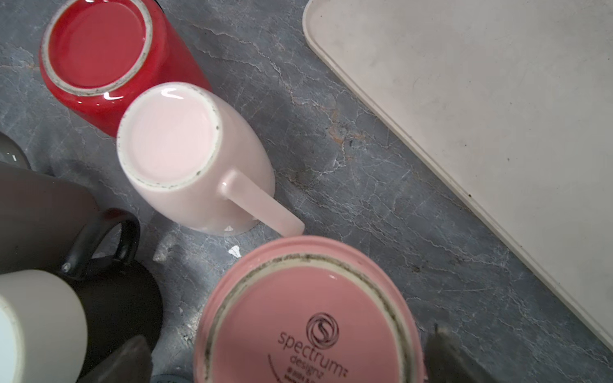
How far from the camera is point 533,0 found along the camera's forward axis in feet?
0.856

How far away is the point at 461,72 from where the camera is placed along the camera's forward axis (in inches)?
9.76

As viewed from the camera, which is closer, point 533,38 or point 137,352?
point 137,352

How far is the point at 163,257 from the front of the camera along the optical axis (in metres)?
0.219

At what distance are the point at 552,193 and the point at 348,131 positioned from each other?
161 mm

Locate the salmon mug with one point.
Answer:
(310, 368)

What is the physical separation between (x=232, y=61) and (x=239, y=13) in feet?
0.156

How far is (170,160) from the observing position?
128mm

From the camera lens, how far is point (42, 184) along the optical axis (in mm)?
185

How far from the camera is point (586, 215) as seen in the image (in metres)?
0.226

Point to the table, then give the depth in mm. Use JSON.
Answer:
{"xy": [308, 128], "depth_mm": 240}

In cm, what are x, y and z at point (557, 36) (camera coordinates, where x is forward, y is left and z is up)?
(25.5, -21.2, 12.4)

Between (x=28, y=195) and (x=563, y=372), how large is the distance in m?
0.382

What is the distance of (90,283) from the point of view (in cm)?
16.1

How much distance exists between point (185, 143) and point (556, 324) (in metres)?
0.275

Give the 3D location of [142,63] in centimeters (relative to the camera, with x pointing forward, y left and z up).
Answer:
(15.6, 9.6, 7.0)

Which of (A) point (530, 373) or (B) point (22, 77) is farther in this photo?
(B) point (22, 77)

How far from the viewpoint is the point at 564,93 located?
0.802 feet

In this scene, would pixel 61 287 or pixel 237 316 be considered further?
pixel 61 287
